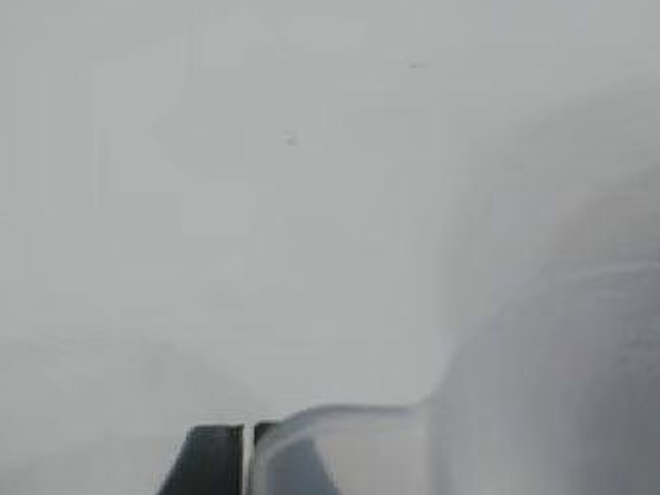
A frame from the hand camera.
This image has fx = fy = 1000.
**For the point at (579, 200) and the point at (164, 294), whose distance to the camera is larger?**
the point at (579, 200)

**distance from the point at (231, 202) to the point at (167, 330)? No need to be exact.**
about 43 millimeters

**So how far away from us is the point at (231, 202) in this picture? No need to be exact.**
about 246 millimeters

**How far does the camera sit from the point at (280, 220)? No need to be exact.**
about 244 millimeters

